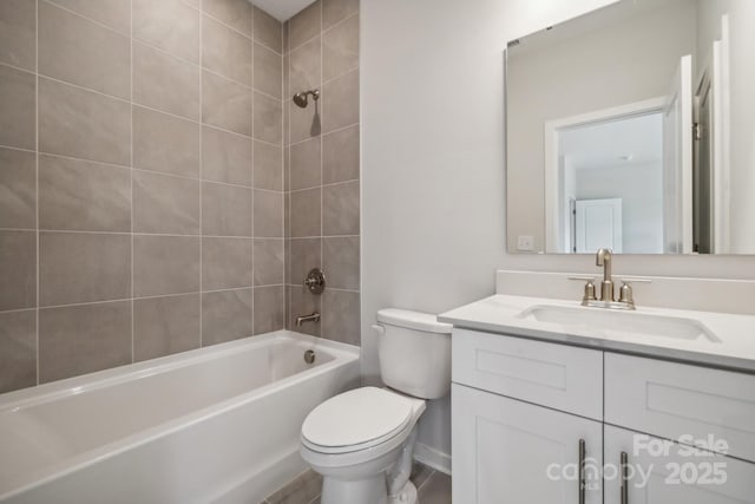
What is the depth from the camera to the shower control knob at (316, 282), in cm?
201.8
